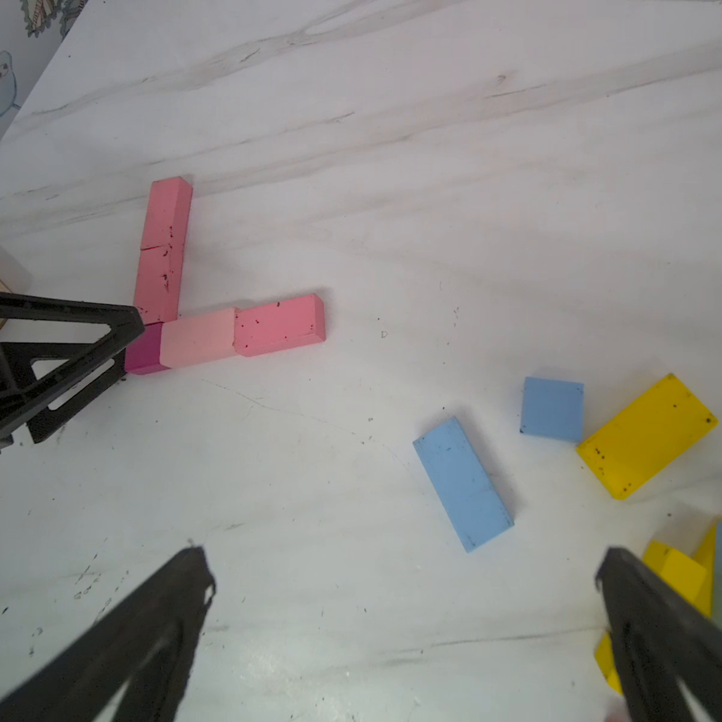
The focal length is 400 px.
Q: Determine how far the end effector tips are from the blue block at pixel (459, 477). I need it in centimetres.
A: The blue block at pixel (459, 477) is 12.9 cm away.
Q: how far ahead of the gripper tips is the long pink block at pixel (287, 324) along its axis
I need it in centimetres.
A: Close to 18.5 cm.
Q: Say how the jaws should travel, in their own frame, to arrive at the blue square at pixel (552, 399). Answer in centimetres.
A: The TCP reaches the blue square at pixel (552, 399) after a tool-frame translation of 8.1 cm to the right, 3.4 cm down and 12.3 cm forward.
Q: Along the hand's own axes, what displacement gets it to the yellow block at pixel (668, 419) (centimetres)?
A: In gripper coordinates, the offset from the fingertips to the yellow block at pixel (668, 419) is 13.4 cm to the right, 3.4 cm down and 10.5 cm forward.
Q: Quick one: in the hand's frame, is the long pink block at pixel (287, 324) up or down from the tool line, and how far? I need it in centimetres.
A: In the end effector's frame, the vertical correction needed to align with the long pink block at pixel (287, 324) is 2.0 cm down.
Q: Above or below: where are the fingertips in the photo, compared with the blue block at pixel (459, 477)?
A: In the photo, the fingertips are below the blue block at pixel (459, 477).
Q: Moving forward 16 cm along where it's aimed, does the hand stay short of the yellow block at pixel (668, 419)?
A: no
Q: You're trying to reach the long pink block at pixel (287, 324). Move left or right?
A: Left for the long pink block at pixel (287, 324).
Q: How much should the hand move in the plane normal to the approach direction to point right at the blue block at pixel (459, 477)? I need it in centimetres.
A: The sideways and vertical offset from the gripper's axis to the blue block at pixel (459, 477) is 3.1 cm to the right and 6.9 cm down.
